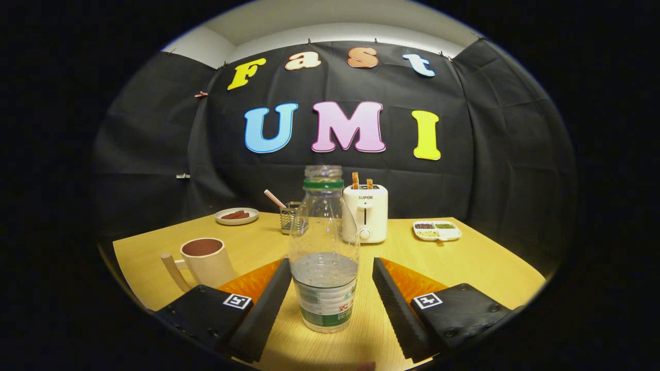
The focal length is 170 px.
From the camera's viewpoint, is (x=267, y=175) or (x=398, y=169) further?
(x=267, y=175)

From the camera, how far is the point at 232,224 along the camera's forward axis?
1.839 feet

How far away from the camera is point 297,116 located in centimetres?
73.5

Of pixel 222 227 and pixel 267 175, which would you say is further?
pixel 267 175

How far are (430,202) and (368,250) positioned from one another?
487 mm

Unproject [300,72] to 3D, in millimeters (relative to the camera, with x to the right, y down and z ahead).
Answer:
(-189, -774, 705)

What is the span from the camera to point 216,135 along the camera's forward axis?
827 millimetres

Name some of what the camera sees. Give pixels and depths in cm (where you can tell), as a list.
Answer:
- mug (206, 262): 14.4 cm
- clear plastic bottle (324, 257)

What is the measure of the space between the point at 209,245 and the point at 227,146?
0.853 metres

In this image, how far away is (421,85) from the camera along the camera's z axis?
61.9 centimetres

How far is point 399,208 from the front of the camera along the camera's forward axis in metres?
0.714

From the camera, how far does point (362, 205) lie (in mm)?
381

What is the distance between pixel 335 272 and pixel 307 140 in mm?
728

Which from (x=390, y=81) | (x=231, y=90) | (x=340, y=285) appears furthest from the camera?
(x=231, y=90)

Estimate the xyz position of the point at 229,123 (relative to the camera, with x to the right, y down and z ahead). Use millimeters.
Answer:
(-637, -480, 803)

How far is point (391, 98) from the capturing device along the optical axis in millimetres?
658

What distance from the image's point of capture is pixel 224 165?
2.754 ft

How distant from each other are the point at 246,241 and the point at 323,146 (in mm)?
545
